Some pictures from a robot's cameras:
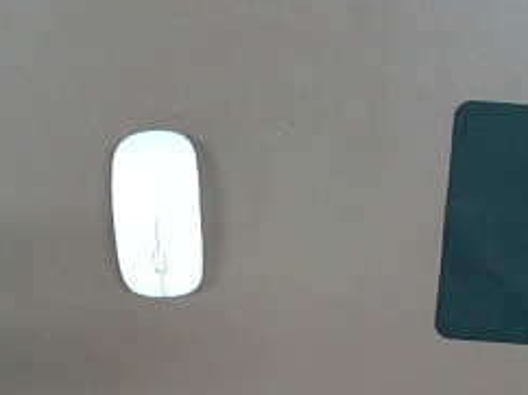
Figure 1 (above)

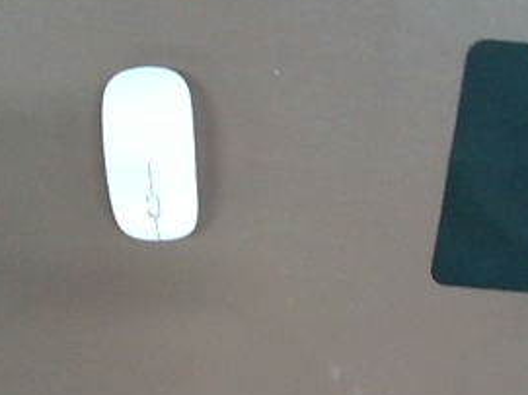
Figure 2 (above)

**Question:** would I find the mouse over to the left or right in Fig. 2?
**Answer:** left

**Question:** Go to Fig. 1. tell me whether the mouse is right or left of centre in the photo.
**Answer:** left

